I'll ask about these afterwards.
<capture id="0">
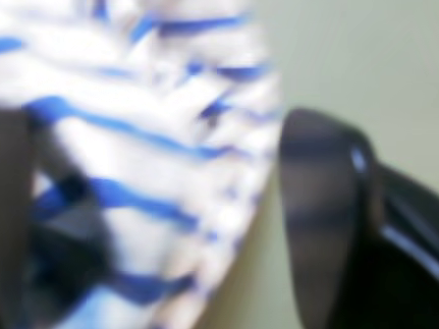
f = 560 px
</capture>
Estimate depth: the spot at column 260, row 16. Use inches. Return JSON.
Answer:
{"value_in": 9}
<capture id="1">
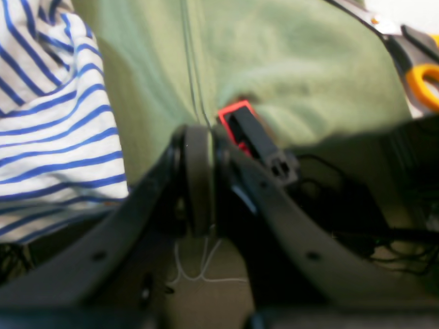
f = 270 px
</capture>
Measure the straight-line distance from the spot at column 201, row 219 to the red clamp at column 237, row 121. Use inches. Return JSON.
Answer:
{"value_in": 5}
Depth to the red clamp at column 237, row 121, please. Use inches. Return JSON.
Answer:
{"value_in": 8}
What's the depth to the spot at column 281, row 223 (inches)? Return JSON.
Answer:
{"value_in": 3}
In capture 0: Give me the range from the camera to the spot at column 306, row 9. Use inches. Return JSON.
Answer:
{"value_in": 10}
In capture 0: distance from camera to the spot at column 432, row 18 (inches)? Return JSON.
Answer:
{"value_in": 10}
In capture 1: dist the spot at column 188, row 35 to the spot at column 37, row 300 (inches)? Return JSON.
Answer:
{"value_in": 10}
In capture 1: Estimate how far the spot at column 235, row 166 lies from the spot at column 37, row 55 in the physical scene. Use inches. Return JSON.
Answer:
{"value_in": 10}
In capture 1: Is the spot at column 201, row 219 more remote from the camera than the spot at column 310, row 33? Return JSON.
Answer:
{"value": false}
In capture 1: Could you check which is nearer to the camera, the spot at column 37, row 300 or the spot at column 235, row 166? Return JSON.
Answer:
{"value": "spot at column 37, row 300"}
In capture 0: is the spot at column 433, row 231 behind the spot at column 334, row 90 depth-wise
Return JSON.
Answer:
{"value": false}
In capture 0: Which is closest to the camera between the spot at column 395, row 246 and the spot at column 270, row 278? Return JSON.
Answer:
{"value": "spot at column 395, row 246"}
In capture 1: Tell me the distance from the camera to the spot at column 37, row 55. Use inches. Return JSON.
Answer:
{"value_in": 9}
